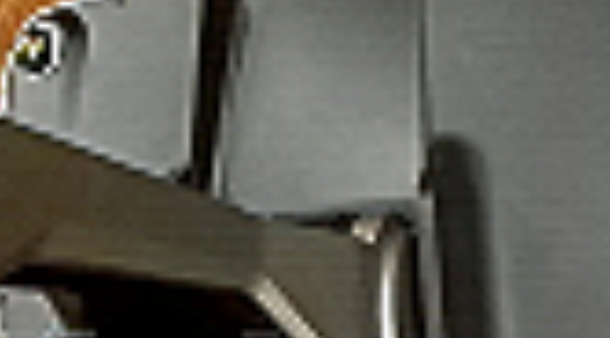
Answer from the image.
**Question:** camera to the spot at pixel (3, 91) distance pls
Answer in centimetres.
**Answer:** Depth: 61.6 cm.

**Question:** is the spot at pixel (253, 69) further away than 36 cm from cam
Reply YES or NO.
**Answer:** YES

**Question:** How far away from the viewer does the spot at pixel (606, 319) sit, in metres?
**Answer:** 0.369 m, roughly.

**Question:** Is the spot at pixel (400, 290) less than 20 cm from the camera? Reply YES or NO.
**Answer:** NO

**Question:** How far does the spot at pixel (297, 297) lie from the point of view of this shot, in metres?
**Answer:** The depth is 0.298 m.

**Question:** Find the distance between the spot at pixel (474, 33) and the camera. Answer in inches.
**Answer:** Roughly 17.4 in.

